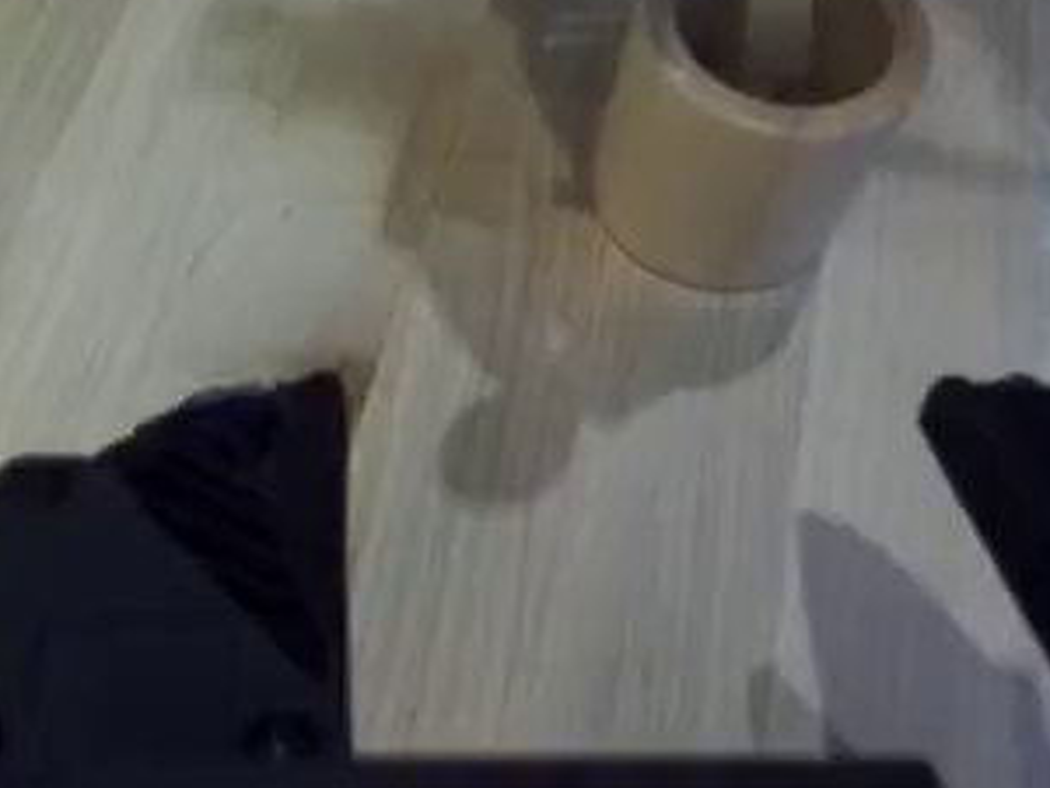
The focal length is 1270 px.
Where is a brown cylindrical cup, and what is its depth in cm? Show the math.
Location: (729, 155)
Opposite edges: (630, 31), (862, 174)
Size in the image = √((862 - 630)² + (174 - 31)²) = 273 px
True size ≈ 5.5 cm
Depth = focal length · true size / size in the image = 1270 · 5.5 / 273 = 25.6 cm
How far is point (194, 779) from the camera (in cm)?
11.0
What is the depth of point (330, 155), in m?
0.310
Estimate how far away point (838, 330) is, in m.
0.286
